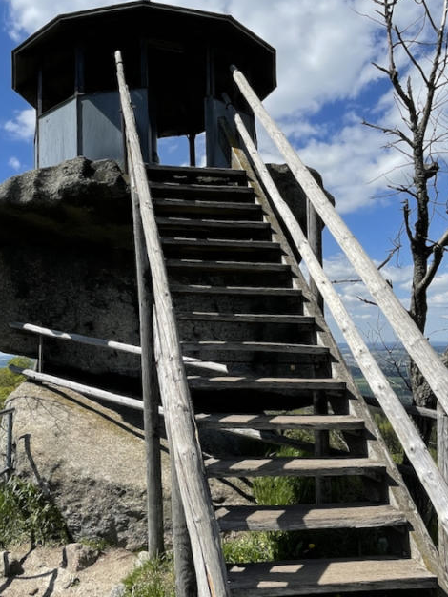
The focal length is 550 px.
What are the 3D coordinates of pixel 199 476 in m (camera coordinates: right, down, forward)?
(-0.12, 0.77, 2.40)

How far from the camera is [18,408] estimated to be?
6832mm

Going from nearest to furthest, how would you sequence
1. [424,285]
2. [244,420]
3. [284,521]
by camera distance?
[284,521]
[244,420]
[424,285]

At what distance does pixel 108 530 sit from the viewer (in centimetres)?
558

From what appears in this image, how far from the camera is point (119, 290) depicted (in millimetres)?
7794

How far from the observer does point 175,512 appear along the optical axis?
129 inches

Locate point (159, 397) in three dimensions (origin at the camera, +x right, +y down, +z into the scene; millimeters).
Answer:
(-665, 984, 5472)

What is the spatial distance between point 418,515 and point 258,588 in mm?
1157

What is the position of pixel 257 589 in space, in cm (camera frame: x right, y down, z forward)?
(16, 149, 287)

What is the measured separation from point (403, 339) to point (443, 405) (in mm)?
475

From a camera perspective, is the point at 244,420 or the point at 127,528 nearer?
the point at 244,420

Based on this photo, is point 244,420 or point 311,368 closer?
point 244,420

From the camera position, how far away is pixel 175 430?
8.79 ft

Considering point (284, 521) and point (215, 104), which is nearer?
point (284, 521)

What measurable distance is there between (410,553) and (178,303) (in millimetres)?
4410

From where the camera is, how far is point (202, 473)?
2.44m

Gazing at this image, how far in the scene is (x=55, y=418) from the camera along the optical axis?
21.9 ft

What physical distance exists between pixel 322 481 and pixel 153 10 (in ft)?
21.3

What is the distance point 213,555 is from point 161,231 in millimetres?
4268

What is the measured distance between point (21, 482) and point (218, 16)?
679 cm

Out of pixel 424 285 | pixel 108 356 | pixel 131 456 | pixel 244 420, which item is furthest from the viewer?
pixel 108 356

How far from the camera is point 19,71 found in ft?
28.2

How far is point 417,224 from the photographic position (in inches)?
196
